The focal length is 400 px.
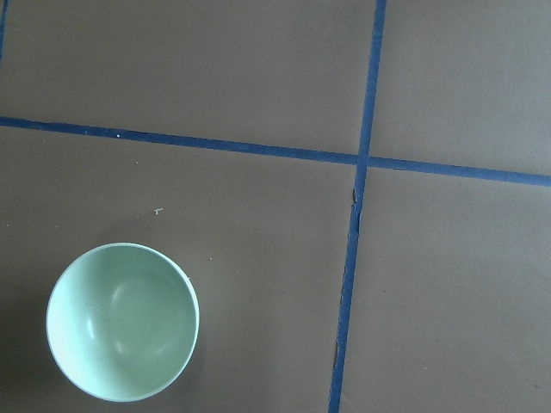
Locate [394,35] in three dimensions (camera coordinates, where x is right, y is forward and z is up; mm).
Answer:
(118, 399, 170)

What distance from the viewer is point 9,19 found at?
16.92 inches

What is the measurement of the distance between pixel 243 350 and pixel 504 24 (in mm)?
413

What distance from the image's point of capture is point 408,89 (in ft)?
1.29

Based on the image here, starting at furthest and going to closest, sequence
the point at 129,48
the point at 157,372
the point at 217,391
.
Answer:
the point at 129,48 > the point at 217,391 > the point at 157,372

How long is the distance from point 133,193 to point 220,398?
0.733ft

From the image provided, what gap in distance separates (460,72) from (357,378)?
0.31 m

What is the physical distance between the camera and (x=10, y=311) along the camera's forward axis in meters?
0.41

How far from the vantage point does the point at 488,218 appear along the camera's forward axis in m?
0.38

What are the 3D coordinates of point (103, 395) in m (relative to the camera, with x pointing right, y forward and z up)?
(-0.149, 0.343, -0.164)

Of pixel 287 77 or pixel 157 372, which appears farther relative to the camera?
pixel 287 77

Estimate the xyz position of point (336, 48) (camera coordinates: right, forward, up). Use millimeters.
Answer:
(60, 402, 158)

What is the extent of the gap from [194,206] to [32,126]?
0.640ft

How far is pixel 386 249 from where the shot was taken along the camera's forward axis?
0.39m

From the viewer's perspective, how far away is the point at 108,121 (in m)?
0.41

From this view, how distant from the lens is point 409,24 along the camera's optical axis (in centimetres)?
39.8

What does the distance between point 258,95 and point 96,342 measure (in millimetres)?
289

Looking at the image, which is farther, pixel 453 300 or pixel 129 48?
pixel 129 48

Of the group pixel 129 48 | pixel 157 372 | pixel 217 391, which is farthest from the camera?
pixel 129 48

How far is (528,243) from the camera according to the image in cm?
37.8

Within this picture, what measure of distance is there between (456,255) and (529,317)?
0.287ft

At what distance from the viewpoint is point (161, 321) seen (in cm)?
39.0
